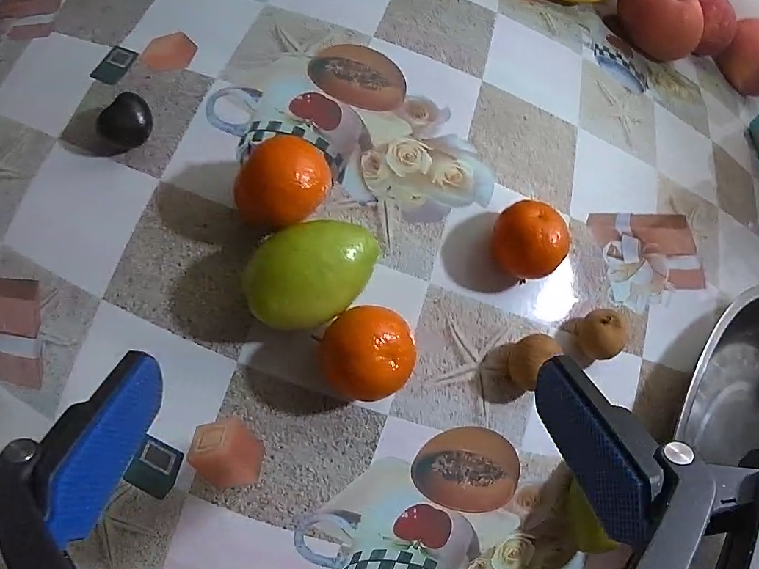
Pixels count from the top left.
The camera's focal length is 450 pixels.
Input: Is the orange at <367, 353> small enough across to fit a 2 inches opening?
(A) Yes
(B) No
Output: (A) Yes
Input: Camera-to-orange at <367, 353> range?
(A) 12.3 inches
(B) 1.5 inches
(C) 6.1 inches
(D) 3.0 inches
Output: (C) 6.1 inches
